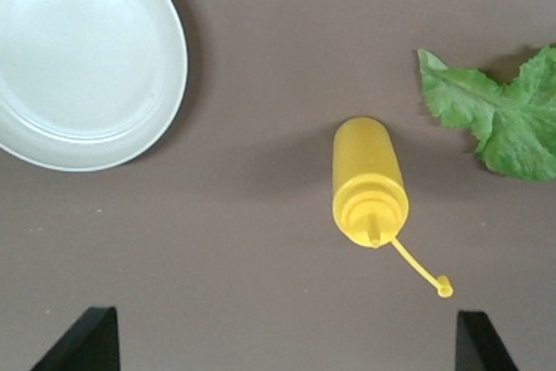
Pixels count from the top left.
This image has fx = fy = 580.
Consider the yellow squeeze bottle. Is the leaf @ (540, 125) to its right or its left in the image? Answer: Right.
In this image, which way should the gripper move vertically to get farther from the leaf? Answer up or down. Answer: Down.
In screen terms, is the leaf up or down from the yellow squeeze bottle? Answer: Up.
